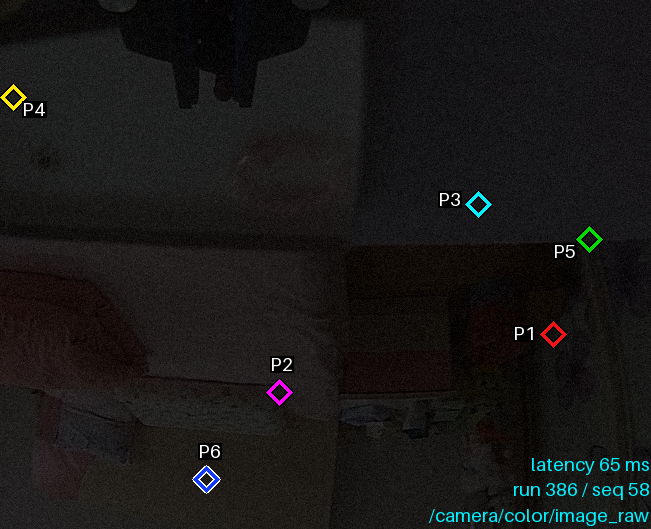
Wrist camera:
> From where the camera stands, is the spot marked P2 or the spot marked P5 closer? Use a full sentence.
Of the spot marked P2 and the spot marked P5, the lower depth value goes to the spot marked P5.
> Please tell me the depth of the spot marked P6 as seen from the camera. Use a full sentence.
The range from the camera to the spot marked P6 is 6.5 feet.
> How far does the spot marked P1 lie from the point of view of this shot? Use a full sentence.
The spot marked P1 appears at a camera distance of 6.1 feet.
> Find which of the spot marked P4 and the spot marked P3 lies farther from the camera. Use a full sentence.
Between the spot marked P3 and the spot marked P4, the one that lies farther from the camera is the spot marked P3.
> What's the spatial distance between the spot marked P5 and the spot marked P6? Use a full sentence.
A straight line from the spot marked P5 to the spot marked P6 would be 6.5 feet long.
